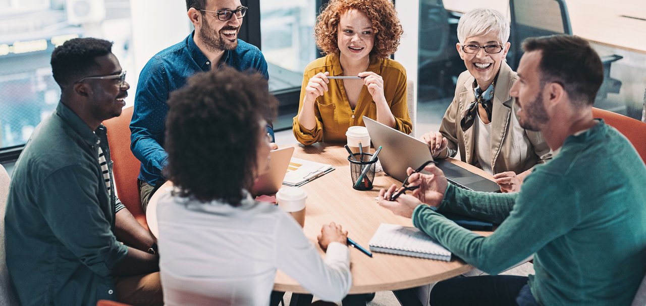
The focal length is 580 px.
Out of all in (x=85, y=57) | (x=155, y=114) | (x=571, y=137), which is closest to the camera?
(x=571, y=137)

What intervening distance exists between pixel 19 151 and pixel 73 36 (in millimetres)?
733

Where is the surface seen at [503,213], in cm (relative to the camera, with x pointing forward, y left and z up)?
(181, -56, -19)

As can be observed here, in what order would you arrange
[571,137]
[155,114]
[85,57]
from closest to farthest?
1. [571,137]
2. [85,57]
3. [155,114]

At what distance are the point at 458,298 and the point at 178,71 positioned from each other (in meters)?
1.57

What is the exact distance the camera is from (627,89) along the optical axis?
3.43 m

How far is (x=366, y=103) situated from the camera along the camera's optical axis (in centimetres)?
270

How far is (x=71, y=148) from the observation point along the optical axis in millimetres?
1693

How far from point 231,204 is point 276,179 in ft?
2.37

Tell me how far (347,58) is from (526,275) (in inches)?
55.9

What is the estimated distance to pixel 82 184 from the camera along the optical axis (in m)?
1.68

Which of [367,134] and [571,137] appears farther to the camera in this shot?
[367,134]

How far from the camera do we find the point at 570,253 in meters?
1.48

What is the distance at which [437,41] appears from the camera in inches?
175

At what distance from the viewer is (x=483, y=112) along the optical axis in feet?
8.21

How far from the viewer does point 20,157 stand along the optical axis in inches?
68.3

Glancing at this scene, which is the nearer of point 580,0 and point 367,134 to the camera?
point 367,134

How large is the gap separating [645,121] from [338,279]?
7.06 feet

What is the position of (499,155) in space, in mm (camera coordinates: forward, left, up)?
(2441, -741, -8)

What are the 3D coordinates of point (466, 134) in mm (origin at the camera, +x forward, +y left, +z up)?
(2531, -624, 81)

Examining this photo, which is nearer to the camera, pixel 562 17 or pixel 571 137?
pixel 571 137

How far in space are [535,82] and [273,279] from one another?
86cm

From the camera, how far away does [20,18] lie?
3.22m
